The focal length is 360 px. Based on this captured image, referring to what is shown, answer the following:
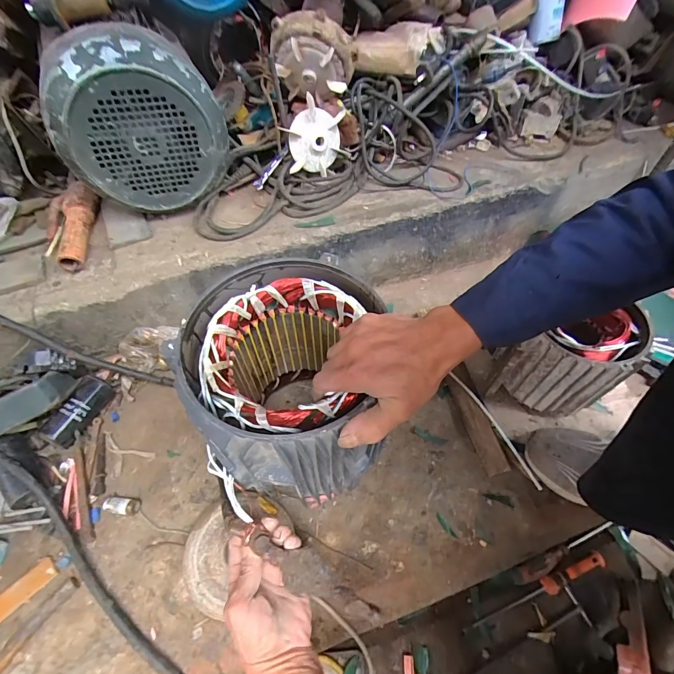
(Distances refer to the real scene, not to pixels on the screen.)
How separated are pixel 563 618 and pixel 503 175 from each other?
2.550 ft

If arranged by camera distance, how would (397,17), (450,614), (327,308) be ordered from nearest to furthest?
(327,308)
(450,614)
(397,17)

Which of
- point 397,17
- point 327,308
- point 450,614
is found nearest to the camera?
point 327,308

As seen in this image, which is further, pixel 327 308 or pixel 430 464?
pixel 430 464

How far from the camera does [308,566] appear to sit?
381mm

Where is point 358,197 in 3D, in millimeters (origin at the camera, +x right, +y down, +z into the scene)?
(42, -263, 672)

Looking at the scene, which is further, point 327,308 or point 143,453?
point 143,453

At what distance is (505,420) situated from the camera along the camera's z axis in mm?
582

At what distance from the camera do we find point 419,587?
0.48 metres

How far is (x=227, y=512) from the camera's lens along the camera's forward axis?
15.98 inches

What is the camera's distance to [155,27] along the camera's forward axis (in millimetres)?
621

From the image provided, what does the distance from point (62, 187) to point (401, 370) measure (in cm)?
79.4

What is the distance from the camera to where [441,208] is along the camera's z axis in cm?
66.7

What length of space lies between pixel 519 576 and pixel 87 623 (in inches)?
24.85

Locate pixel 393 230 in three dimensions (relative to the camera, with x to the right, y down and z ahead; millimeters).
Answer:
(104, -197, 656)

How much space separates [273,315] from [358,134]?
43.3 centimetres

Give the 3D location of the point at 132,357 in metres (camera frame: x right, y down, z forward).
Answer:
(-0.363, 0.037, 0.631)

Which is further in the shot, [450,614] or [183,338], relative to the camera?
[450,614]

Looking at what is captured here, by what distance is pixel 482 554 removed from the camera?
1.640 ft

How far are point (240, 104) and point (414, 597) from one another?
90.0 centimetres

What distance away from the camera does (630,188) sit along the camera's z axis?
313 mm

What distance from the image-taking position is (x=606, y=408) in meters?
0.60

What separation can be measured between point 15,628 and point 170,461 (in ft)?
0.81
